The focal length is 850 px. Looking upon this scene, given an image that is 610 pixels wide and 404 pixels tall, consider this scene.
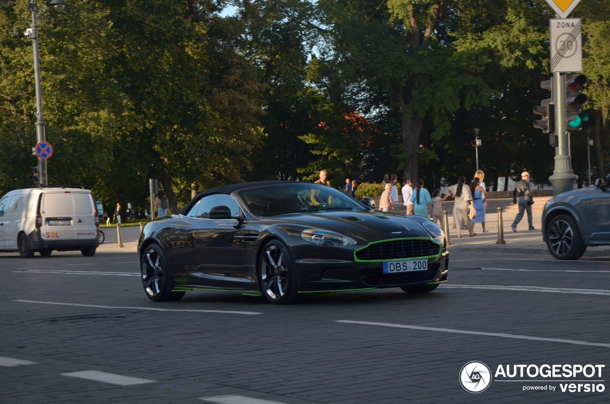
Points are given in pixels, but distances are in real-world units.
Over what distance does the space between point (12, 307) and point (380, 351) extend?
6449mm

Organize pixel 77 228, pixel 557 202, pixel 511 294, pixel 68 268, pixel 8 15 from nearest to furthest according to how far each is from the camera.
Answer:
pixel 511 294 → pixel 557 202 → pixel 68 268 → pixel 77 228 → pixel 8 15

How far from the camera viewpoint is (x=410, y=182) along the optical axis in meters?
27.7

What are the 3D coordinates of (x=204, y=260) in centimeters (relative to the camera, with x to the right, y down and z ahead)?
(-124, 72, 1058)

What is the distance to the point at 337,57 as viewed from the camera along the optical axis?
1932 inches

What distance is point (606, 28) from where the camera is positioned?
47.4 m

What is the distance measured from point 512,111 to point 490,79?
9.50 meters

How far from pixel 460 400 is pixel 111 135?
34304 millimetres

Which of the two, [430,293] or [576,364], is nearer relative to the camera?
[576,364]

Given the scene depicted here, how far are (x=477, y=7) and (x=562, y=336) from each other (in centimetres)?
4517

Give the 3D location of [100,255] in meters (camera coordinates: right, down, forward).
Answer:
(-6.06, 1.60, 25.34)

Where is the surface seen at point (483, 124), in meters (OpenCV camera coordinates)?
(12.11, -5.28, 58.09)

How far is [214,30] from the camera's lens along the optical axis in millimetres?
47812

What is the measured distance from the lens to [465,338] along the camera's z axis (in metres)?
6.72

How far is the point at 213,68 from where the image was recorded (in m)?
48.2

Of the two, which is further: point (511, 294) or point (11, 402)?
point (511, 294)

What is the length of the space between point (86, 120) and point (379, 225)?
2937 centimetres

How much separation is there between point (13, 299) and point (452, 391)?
28.8 feet

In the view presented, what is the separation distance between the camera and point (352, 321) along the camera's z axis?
798 centimetres

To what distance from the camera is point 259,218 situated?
393 inches

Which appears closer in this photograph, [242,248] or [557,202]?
[242,248]

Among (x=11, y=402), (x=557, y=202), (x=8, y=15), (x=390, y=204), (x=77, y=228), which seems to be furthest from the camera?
(x=8, y=15)

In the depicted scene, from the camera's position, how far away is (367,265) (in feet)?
29.8
